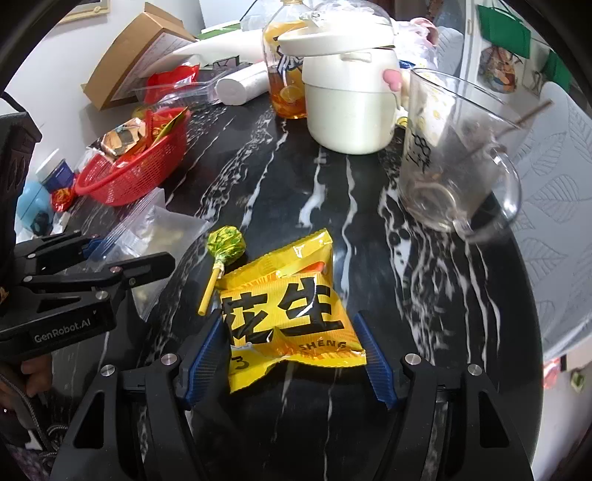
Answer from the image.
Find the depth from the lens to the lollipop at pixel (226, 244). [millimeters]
143 millimetres.
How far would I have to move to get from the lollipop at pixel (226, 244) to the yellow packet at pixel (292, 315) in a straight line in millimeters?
70 millimetres.
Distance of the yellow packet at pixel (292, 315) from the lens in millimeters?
98 millimetres.
